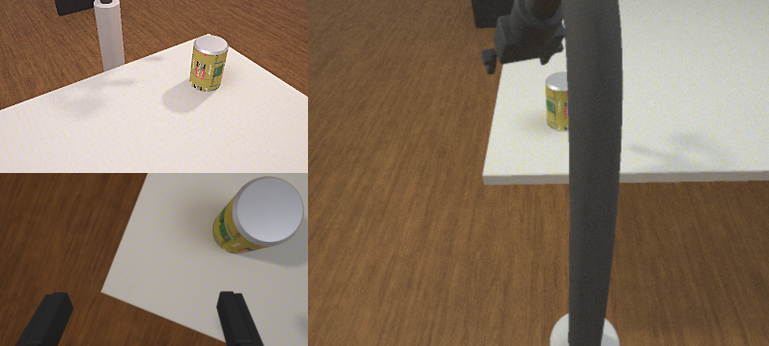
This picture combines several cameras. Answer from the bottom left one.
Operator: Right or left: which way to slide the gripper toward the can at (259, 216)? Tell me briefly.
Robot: To reach the can at (259, 216), the hand has to go right.
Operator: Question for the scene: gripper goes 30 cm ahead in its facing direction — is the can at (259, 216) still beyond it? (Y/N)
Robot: N
